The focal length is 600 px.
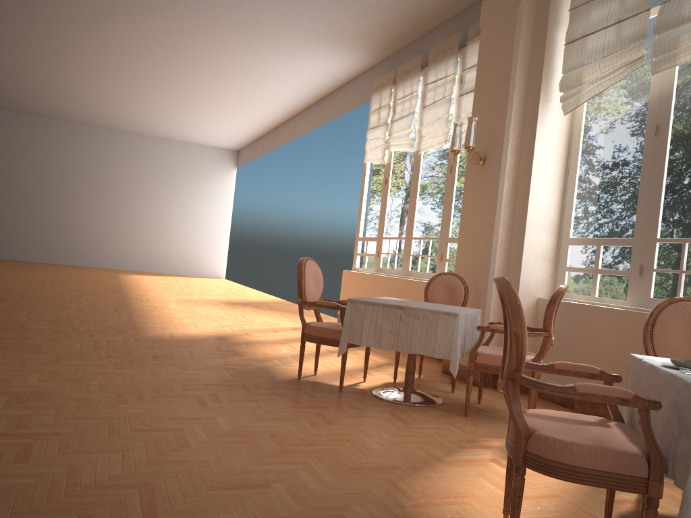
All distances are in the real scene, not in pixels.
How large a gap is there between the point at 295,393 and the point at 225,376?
2.01 ft

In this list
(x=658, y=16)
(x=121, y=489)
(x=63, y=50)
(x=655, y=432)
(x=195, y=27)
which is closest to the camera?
(x=655, y=432)

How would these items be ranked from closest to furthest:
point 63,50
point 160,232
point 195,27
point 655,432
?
point 655,432 < point 195,27 < point 63,50 < point 160,232

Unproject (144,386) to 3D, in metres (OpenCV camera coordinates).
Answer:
(-1.28, 0.76, 3.79)

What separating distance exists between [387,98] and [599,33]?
410 cm

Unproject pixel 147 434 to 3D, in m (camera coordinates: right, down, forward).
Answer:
(-0.95, 0.80, 2.87)

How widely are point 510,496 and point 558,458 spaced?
18.3 inches

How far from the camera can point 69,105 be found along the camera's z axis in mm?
14594

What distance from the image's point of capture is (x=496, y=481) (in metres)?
2.72

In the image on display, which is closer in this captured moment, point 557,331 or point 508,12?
point 557,331

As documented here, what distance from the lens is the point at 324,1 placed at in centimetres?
715

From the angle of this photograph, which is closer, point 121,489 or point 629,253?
point 121,489

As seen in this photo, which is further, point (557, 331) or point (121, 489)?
point (557, 331)

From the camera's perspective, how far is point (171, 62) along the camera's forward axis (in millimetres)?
10229

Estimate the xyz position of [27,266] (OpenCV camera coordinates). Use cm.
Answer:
(-759, 1, 1428)

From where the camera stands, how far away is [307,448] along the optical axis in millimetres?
2905

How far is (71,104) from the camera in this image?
14.4 m

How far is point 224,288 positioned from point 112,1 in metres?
7.45

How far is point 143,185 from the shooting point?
1753cm

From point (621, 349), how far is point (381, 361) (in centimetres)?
233

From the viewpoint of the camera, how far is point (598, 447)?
6.15ft

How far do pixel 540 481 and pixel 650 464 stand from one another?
1.04 metres

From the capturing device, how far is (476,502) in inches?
96.4
